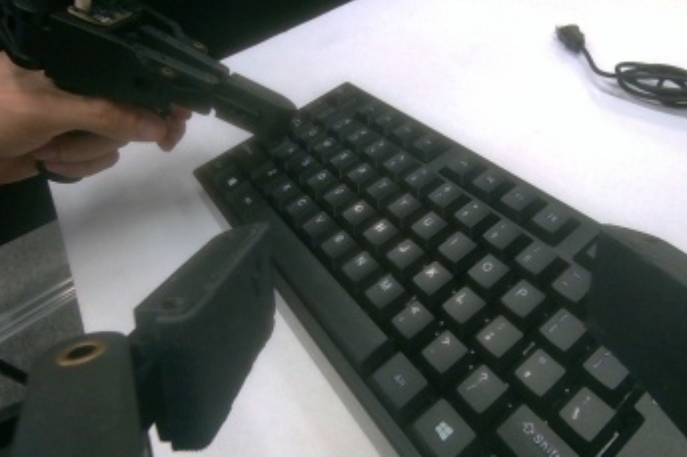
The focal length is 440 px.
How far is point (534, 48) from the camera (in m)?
0.35
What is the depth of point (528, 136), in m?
0.27
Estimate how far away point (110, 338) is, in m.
0.06
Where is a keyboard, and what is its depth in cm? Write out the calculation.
Position in the image: (434, 256)
Endpoints: (351, 392), (591, 219)
Apparent span = sqrt((591 - 351)^2 + (392 - 219)^2) = 296 px
Physical span: about 12.7 cm
Distance from the camera = focal length * physical span / apparent span = 440 * 12.7 / 296 = 18.9 cm
